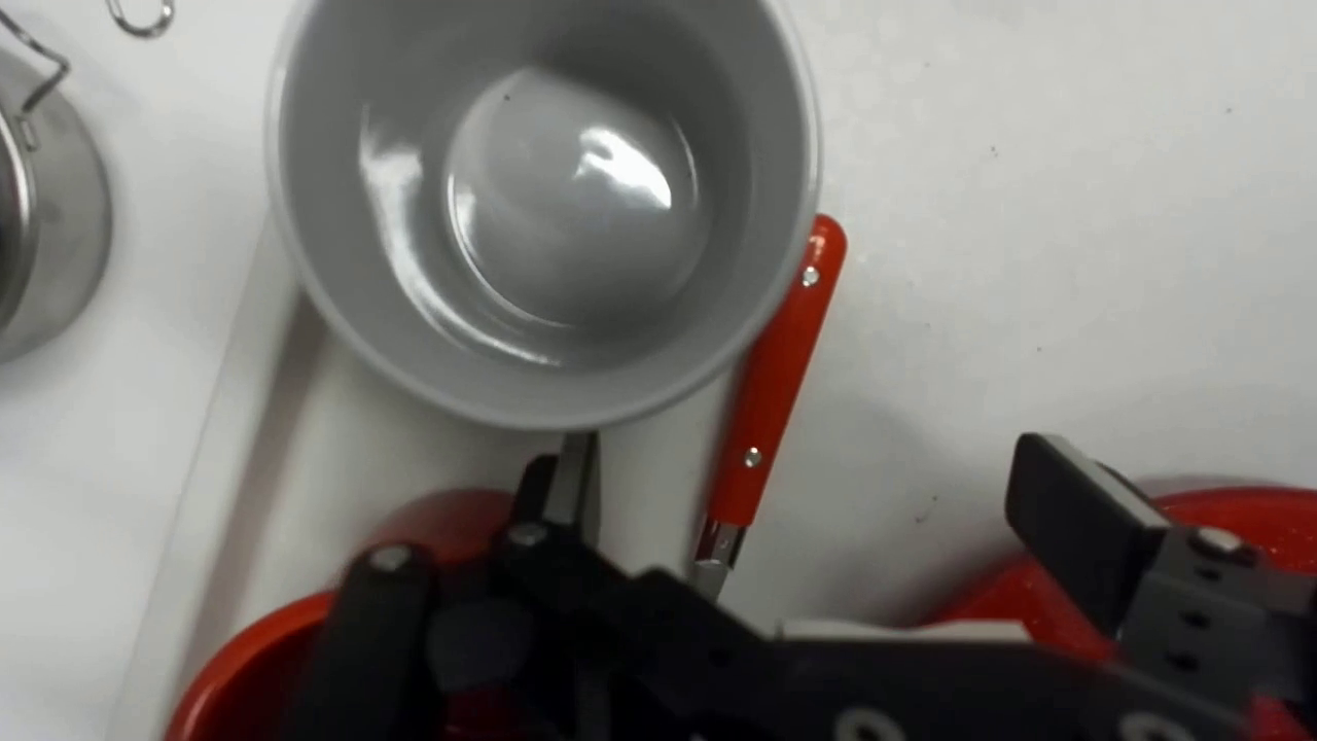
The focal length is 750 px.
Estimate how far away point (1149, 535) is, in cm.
12.3
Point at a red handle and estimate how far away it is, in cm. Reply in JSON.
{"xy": [784, 348], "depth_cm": 20.6}
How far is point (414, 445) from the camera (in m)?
0.214
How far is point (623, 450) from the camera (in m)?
0.216
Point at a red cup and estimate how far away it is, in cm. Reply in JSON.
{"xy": [235, 698], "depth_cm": 13.9}
